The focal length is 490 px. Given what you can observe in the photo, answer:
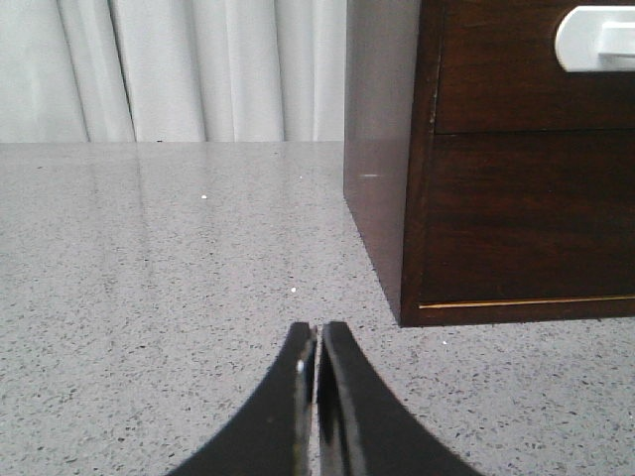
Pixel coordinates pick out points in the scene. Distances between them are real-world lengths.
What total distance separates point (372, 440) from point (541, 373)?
221mm

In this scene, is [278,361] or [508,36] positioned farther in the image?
[508,36]

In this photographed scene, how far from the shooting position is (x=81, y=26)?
2.274 ft

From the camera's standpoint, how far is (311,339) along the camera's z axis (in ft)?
0.331

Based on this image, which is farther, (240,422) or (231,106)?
(231,106)

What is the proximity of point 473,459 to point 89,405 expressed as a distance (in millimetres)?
177

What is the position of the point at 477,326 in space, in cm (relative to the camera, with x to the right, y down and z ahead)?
(9.5, 6.5, 29.2)

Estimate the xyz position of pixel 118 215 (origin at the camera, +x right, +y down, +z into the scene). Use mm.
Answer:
(-191, -2, 470)

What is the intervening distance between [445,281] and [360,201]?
147mm

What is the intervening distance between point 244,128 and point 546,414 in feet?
2.017

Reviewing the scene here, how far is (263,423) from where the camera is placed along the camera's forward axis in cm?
7.2

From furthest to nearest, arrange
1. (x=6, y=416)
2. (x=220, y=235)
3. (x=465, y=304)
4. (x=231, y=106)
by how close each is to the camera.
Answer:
1. (x=231, y=106)
2. (x=220, y=235)
3. (x=465, y=304)
4. (x=6, y=416)

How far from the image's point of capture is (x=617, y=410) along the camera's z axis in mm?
230

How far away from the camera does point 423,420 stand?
225mm

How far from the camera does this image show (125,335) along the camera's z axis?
28.8 cm

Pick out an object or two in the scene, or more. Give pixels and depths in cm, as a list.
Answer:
- drawer [526,63]: 24.2 cm

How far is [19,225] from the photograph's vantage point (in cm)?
44.8

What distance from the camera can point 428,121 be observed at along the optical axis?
24.7 centimetres
